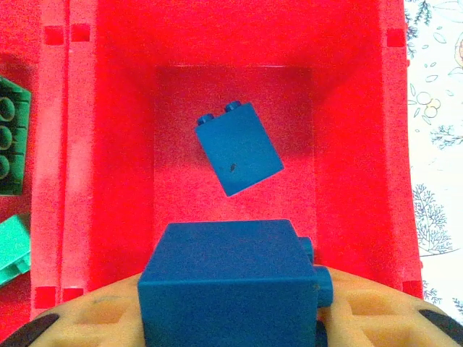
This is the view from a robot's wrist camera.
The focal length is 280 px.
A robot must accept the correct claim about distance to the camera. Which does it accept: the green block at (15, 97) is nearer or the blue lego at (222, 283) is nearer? the blue lego is nearer
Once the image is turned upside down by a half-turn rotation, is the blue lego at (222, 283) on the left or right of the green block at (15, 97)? left
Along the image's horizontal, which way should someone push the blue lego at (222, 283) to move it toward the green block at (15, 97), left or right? left
